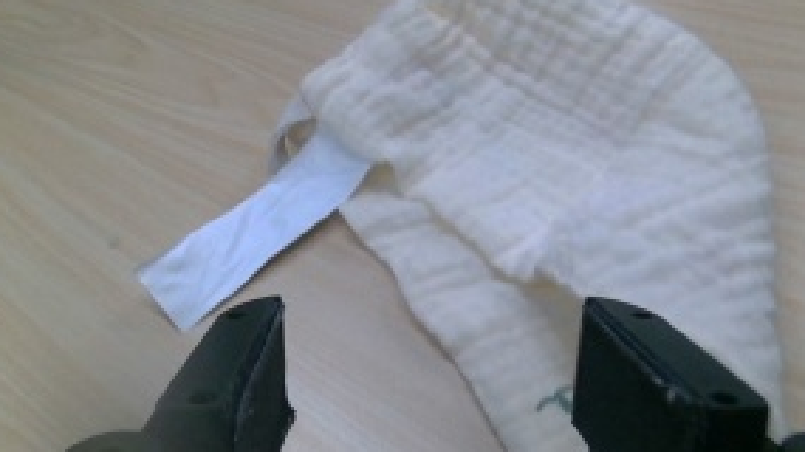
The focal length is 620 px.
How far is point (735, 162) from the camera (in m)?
0.183
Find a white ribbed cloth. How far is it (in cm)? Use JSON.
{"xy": [555, 120], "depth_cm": 23.4}
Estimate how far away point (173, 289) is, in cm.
21.7
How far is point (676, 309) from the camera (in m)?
0.158
